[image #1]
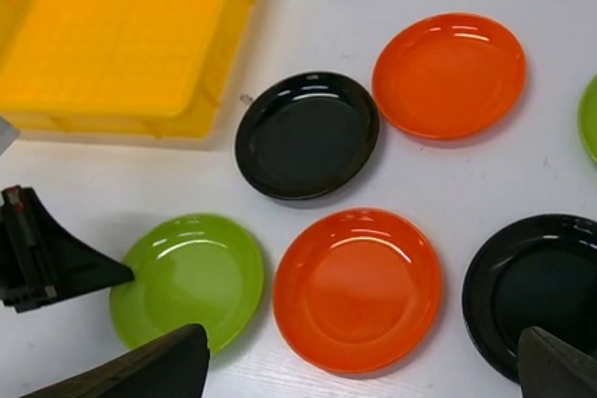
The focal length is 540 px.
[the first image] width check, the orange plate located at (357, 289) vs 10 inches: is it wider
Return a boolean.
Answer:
false
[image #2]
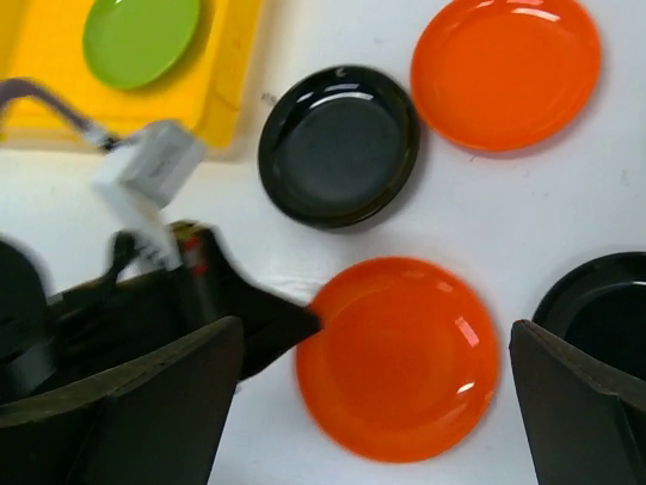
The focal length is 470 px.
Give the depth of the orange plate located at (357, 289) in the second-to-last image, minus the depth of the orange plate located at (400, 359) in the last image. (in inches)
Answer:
4.6 inches
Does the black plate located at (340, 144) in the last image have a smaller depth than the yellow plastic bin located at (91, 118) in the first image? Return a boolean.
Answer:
true
